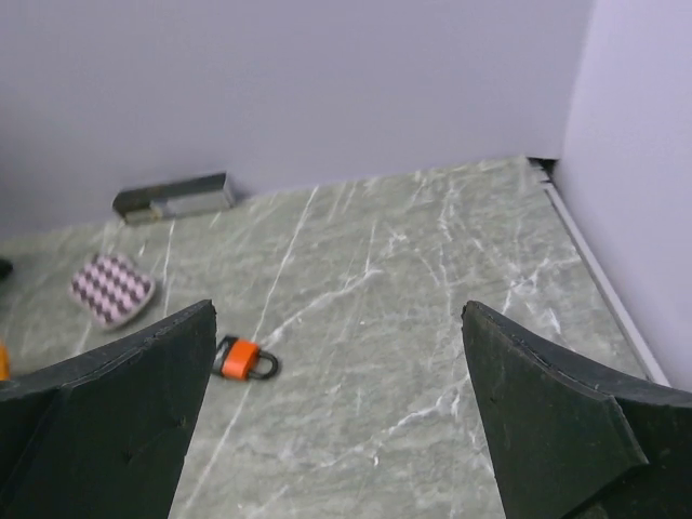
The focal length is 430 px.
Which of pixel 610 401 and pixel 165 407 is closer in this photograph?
pixel 610 401

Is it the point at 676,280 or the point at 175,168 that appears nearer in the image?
the point at 676,280

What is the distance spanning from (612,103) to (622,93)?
0.02 metres

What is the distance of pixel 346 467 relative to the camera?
38.9 centimetres

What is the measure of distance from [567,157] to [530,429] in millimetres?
615

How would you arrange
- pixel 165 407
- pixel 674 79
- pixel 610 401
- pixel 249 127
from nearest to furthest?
pixel 610 401 → pixel 165 407 → pixel 674 79 → pixel 249 127

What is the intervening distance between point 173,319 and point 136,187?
0.66 m

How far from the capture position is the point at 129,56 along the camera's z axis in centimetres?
53.4

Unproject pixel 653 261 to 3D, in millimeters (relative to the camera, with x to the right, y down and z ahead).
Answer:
(310, 4, 435)

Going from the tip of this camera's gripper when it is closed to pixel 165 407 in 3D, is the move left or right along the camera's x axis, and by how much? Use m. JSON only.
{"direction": "left", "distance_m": 0.043}

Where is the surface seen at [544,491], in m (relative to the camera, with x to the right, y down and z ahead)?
(0.039, 0.048, 0.086)

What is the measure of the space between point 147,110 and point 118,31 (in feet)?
0.34

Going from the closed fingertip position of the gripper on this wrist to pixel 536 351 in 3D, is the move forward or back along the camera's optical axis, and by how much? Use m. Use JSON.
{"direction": "back", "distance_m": 0.053}

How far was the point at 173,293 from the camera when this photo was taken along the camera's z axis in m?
0.58

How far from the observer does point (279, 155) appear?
65.0 cm

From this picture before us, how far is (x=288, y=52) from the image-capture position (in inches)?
21.02

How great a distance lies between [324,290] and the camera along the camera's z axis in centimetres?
53.8

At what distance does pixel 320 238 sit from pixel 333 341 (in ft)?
0.56

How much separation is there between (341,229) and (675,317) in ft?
1.31

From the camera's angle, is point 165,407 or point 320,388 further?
point 320,388

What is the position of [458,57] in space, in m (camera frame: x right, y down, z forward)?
(0.134, -0.253, 0.537)

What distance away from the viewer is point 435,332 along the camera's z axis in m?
0.47

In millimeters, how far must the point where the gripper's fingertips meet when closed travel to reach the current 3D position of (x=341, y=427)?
305

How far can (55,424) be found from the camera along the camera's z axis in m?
0.07

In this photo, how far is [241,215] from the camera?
0.67 m

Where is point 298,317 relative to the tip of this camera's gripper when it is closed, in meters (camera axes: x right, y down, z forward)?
(-0.061, 0.054, 0.367)

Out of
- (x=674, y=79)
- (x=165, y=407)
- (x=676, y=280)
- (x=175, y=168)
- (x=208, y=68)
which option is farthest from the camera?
(x=175, y=168)
